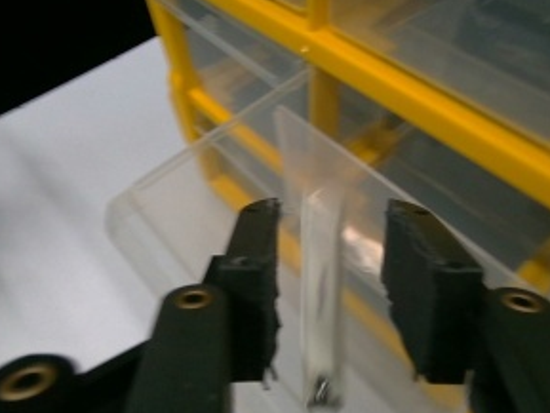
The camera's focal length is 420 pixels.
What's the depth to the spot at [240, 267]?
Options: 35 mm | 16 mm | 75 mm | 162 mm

75 mm

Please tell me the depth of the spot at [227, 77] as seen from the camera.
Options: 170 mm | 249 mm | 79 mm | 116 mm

249 mm

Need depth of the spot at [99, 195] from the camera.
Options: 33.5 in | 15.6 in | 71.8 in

15.6 in

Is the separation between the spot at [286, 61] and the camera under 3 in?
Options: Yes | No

No

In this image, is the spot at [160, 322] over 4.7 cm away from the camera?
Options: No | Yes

Yes

